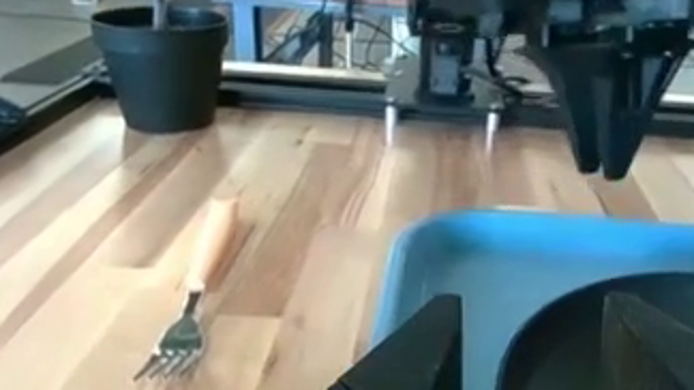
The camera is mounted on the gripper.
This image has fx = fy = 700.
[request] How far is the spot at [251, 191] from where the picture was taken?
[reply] 57.5cm
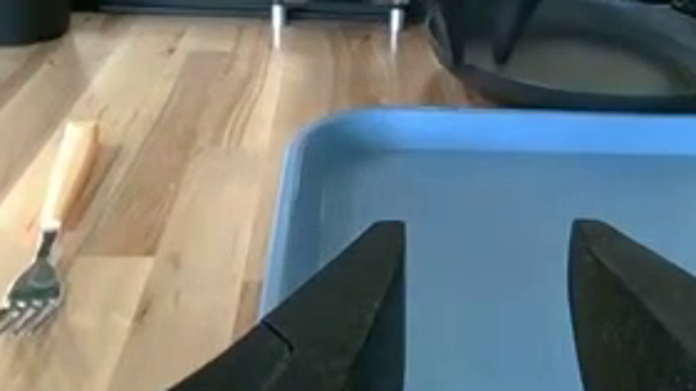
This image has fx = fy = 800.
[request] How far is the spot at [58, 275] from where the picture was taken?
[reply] 39.7cm
